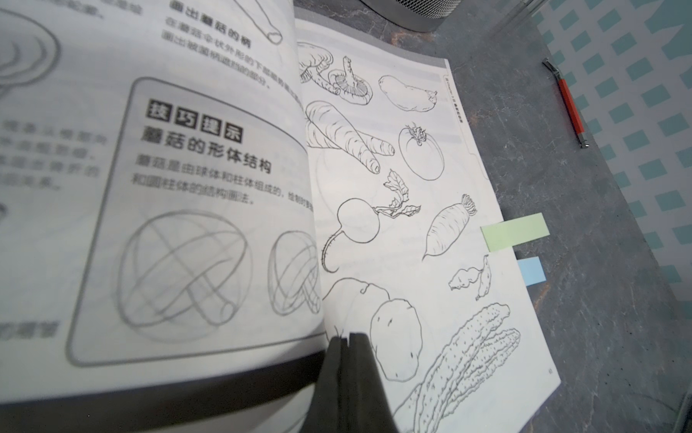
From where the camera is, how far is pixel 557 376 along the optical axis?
0.660ft

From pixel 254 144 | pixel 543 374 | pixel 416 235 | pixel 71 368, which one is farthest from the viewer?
pixel 543 374

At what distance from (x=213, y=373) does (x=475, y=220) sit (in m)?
0.195

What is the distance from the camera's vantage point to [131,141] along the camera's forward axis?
6.6 centimetres

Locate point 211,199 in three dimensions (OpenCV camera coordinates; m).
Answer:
(-0.039, -0.005, 0.074)

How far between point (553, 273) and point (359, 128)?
23.9 centimetres

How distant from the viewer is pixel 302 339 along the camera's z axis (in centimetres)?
8.8

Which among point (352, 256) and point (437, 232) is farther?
point (437, 232)

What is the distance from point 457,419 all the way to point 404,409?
0.038 m

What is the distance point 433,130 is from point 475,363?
0.159 m

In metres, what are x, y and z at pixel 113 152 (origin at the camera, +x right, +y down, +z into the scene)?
(-0.059, -0.015, 0.064)

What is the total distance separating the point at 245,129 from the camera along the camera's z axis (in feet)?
0.283

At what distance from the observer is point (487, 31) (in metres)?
0.395

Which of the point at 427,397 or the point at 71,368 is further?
the point at 427,397

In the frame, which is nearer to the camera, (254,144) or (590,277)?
(254,144)

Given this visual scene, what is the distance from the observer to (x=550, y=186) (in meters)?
0.321

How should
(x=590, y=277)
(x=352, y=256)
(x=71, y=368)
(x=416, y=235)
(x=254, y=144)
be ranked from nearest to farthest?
(x=71, y=368), (x=254, y=144), (x=352, y=256), (x=416, y=235), (x=590, y=277)

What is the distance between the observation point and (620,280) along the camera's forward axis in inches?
13.25

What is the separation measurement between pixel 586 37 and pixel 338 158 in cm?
75.8

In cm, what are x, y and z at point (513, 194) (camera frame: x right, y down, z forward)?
(17.3, -2.2, 26.8)

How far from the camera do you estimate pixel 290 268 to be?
0.091 m

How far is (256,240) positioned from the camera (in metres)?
0.082

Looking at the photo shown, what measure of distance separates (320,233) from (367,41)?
164mm
